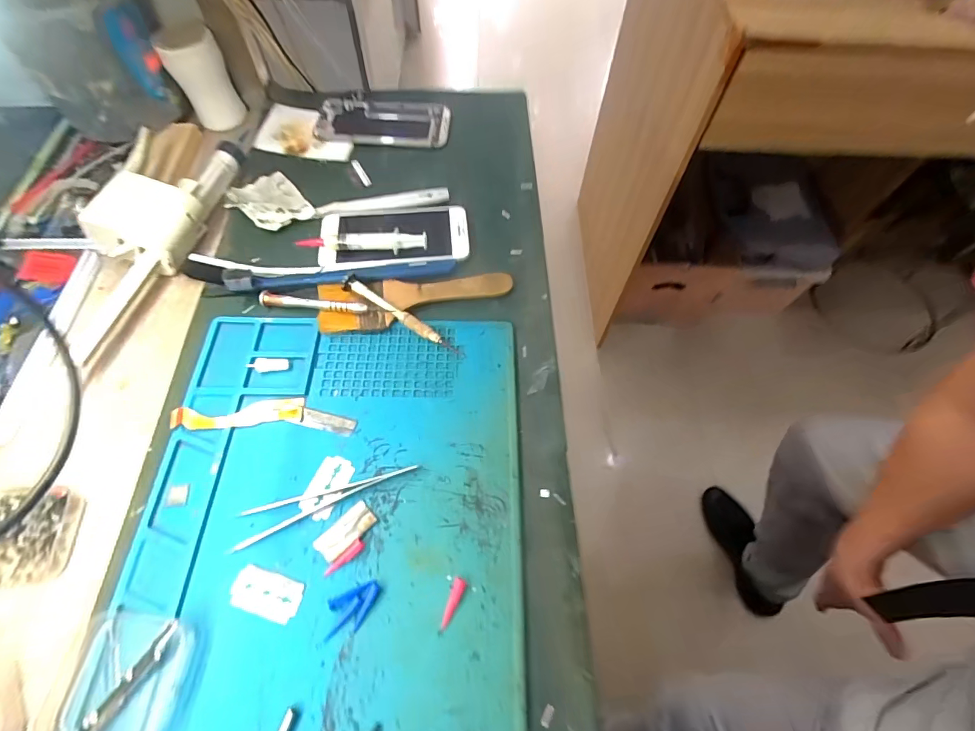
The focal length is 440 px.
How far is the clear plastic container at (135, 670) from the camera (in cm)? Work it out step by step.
Edges: (55, 730), (195, 627)
True size across the line of sight ~ 9.6 cm
Size in pixels = sqrt((195 - 55)**2 + (730 - 627)**2) = 174 px
Distance from the camera = focal length * true size / size in pixels = 440 * 9.6 / 174 = 24.3 cm
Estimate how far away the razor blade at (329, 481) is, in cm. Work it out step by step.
Edges: (349, 460), (314, 519)
True size across the line of sight ~ 4.7 cm
Size in pixels = sqrt((349 - 314)**2 + (519 - 460)**2) = 69 px
Distance from the camera = focal length * true size / size in pixels = 440 * 4.7 / 69 = 30.0 cm
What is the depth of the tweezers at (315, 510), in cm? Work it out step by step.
Edges: (231, 549), (413, 465)
True size across the line of sight ~ 13.6 cm
Size in pixels = sqrt((413 - 231)**2 + (549 - 465)**2) = 200 px
Distance from the camera = focal length * true size / size in pixels = 440 * 13.6 / 200 = 29.9 cm
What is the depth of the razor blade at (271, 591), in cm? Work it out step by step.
Edges: (233, 582), (299, 606)
True size across the line of sight ~ 4.3 cm
Size in pixels = sqrt((299 - 233)**2 + (606 - 582)**2) = 70 px
Distance from the camera = focal length * true size / size in pixels = 440 * 4.3 / 70 = 27.0 cm
